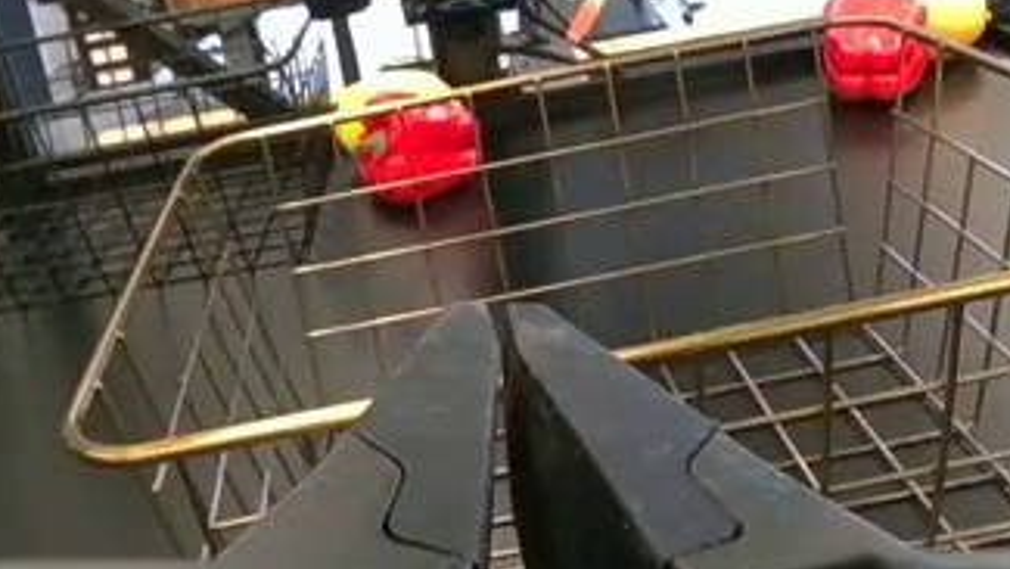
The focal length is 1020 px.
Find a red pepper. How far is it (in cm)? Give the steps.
Position in the image: (421, 141)
Opposite edges: (363, 168), (477, 139)
Apparent span = √((477 − 363)² + (168 − 139)²) = 118 px
True span ≈ 7.7 cm
Depth = focal length × true span ÷ apparent span = 1020 × 7.7 ÷ 118 = 66.6 cm
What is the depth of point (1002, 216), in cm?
46.2
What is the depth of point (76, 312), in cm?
57.9
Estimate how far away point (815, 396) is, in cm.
37.2
